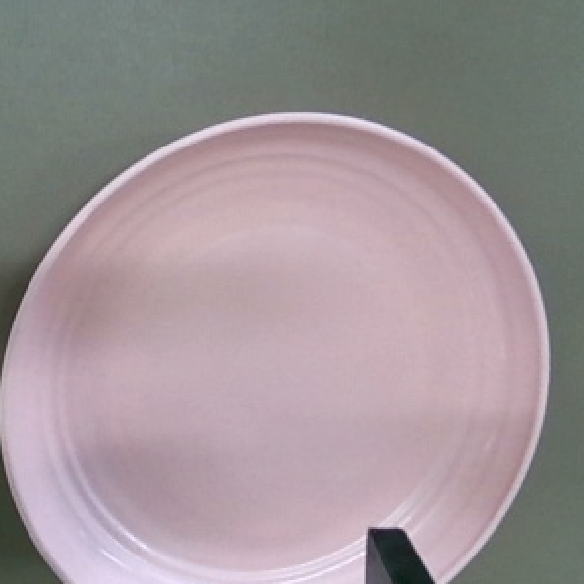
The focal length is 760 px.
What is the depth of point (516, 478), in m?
0.287
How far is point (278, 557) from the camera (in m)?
0.296
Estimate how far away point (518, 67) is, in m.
0.287
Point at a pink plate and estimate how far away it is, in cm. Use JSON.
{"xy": [278, 349], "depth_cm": 28.4}
